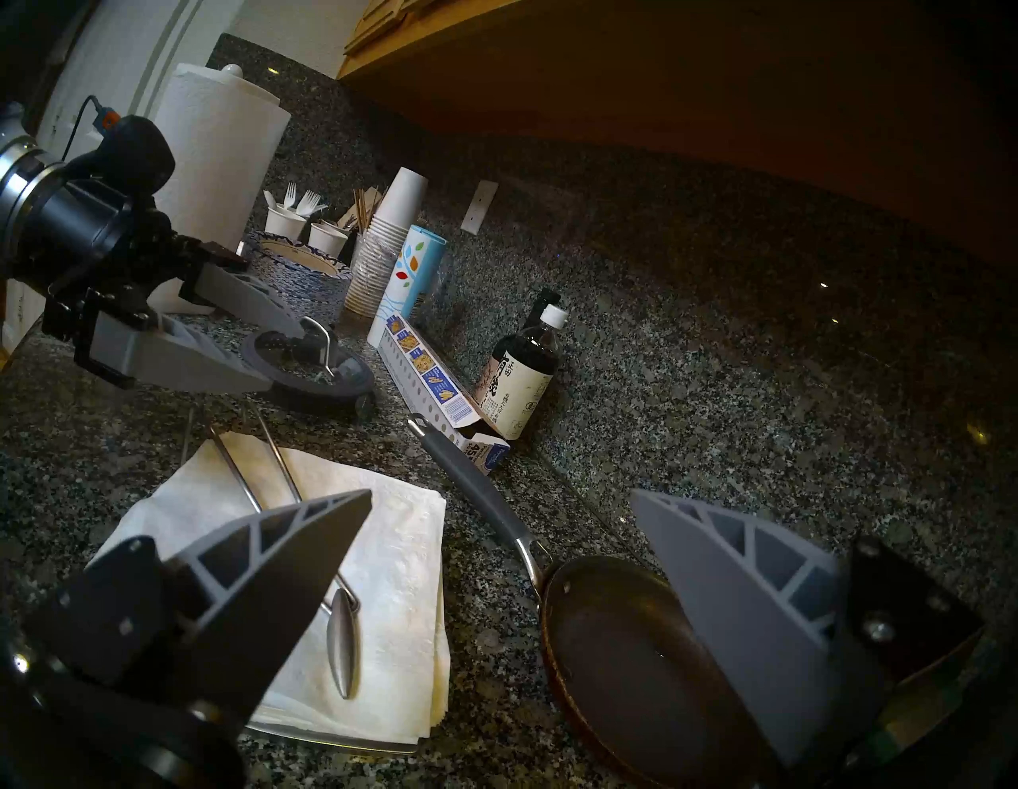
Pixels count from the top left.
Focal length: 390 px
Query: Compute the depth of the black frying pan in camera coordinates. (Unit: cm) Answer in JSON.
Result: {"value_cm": 27.3}
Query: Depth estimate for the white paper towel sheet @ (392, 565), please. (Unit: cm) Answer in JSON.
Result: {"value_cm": 22.2}
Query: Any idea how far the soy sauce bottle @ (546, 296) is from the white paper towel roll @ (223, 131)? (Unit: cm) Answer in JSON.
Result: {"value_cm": 44.0}
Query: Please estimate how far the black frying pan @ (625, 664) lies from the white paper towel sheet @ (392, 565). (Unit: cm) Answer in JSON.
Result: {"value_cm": 19.9}
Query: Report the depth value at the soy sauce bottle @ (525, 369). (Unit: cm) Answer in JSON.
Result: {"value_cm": 46.8}
